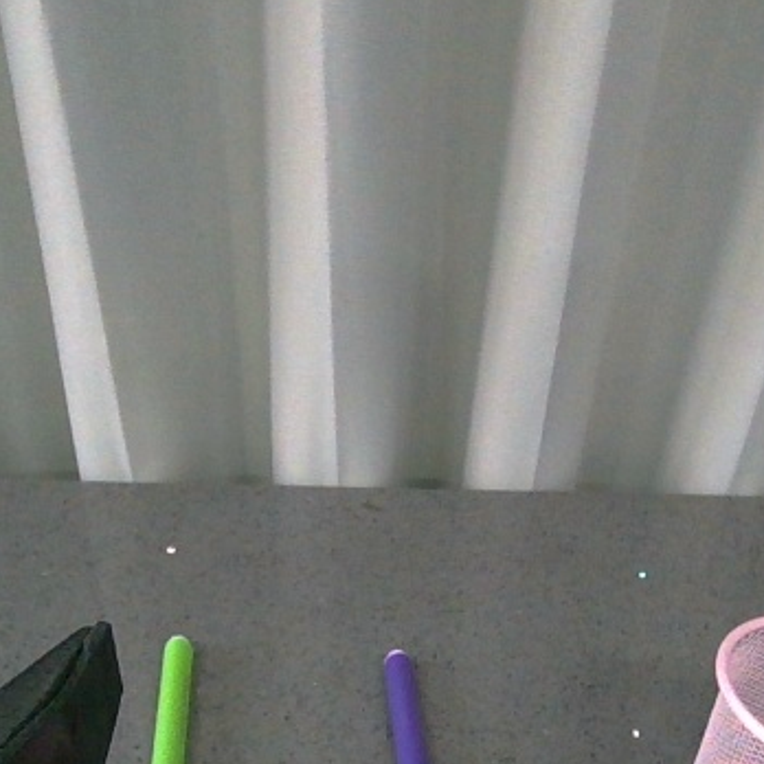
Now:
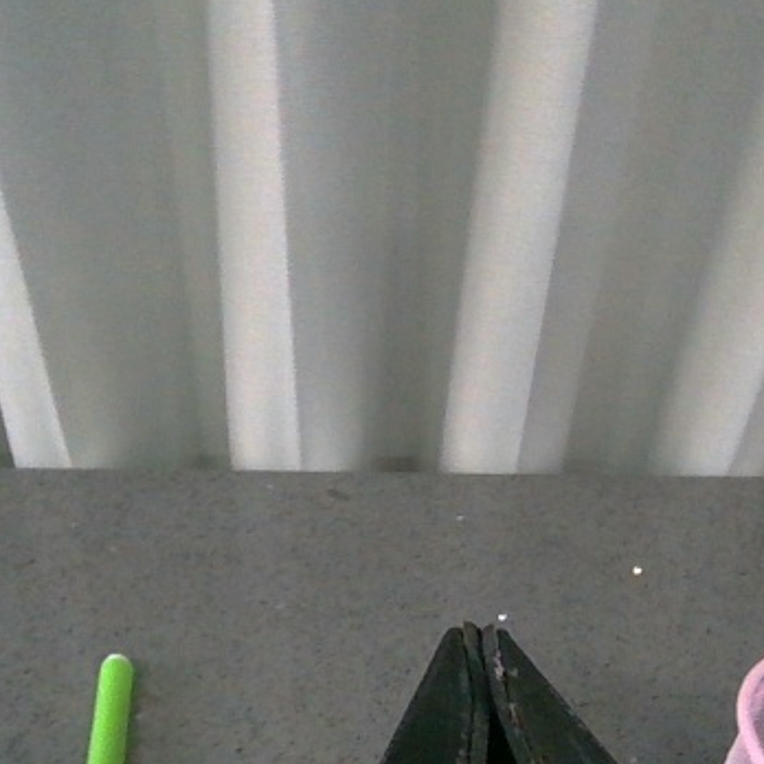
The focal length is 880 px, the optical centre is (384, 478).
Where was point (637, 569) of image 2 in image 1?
[642, 574]
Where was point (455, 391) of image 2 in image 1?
[478, 414]
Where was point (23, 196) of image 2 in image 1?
[103, 239]
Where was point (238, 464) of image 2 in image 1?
[281, 480]
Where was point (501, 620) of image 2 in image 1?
[518, 614]
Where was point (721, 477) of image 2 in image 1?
[722, 496]
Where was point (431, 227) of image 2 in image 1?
[457, 267]
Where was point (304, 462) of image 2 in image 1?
[340, 478]
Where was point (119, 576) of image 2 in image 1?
[177, 573]
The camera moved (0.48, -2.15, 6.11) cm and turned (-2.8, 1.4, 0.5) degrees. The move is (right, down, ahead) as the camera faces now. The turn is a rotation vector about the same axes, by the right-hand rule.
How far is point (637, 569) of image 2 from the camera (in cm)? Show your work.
Match in image 1: (642, 574)
Lens distortion: small
Without the rotation = (642, 574) rotated by (2.8, -1.4, -0.5) degrees = (618, 528)
Shift in y = 528 - 569 = -41 px
Pixels from centre = 528 - 478 = 50 px
Depth = (focal length × move down - pixels from centre × move ahead) / shift = (880 × (-2.15) - 50 × 6.11) / (-41) = (-1892 - 305.5) / (-41) = -2197.5 / (-41) = 53.6 cm
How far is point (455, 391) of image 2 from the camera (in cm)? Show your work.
Match in image 1: (478, 414)
Lens distortion: small
Without the rotation = (478, 414) rotated by (2.8, -1.4, -0.5) degrees = (456, 370)
Shift in y = 370 - 391 = -21 px
Pixels from centre = 370 - 478 = -108 px
Depth = (focal length × move down - pixels from centre × move ahead) / shift = (880 × (-2.15) - (-108) × 6.11) / (-21) = (-1892 - (-659.88)) / (-21) = -1232.12 / (-21) = 58.7 cm
